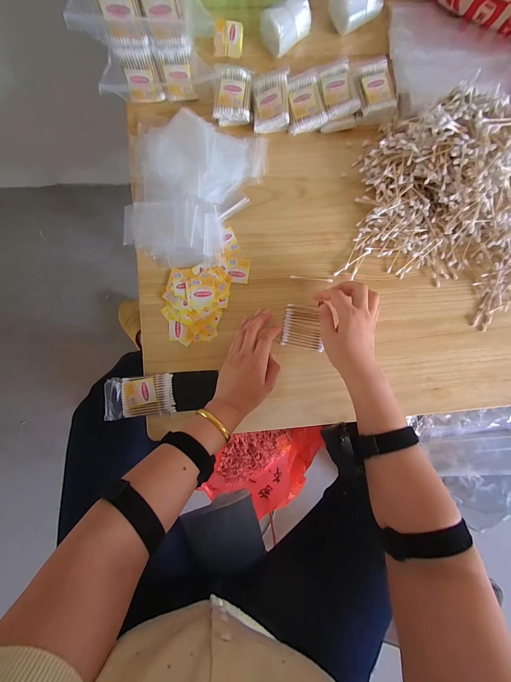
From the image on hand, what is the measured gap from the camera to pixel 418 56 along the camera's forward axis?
1.413 ft

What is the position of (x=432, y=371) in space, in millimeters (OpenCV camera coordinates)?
(296, 51, 441)

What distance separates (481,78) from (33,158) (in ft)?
4.58

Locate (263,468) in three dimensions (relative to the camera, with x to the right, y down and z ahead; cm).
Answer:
(2.6, 39.0, 80.8)

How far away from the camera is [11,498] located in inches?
37.30

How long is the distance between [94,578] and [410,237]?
571 mm

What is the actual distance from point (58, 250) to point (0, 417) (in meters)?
0.62

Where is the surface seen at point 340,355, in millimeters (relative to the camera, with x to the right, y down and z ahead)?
(116, 19, 357)

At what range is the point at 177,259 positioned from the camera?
43.1cm

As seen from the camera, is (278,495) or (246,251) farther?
(278,495)

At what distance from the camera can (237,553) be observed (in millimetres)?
449

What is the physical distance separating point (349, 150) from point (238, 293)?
0.32 metres

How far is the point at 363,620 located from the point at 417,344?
42.9cm

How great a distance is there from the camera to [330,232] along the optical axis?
0.44 meters

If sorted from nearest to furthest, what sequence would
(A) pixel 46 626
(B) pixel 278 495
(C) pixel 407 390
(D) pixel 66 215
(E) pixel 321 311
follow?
1. (A) pixel 46 626
2. (E) pixel 321 311
3. (C) pixel 407 390
4. (B) pixel 278 495
5. (D) pixel 66 215

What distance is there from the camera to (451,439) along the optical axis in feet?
2.89

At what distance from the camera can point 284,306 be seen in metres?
0.44

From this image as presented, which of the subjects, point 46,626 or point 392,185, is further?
point 392,185

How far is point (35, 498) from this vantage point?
100.5 centimetres

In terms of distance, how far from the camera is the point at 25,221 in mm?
887

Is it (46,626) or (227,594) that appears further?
(227,594)

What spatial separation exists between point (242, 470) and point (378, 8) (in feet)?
3.42

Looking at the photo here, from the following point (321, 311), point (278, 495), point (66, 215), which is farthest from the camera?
point (66, 215)
